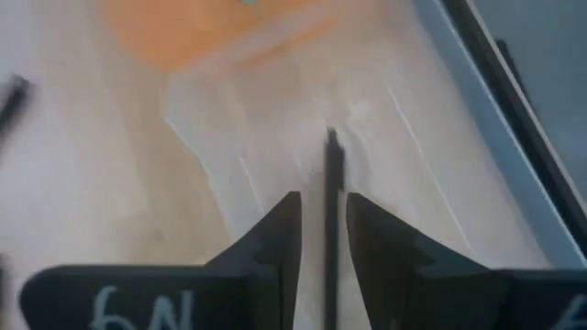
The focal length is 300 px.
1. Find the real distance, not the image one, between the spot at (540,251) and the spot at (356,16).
0.210 m
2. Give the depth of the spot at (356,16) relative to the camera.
0.228 m
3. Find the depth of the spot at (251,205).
0.221 m
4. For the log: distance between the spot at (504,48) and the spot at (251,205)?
0.211 m
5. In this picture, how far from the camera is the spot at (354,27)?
0.228 m
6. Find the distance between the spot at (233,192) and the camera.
0.223 m
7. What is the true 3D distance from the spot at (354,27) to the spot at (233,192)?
0.156 m
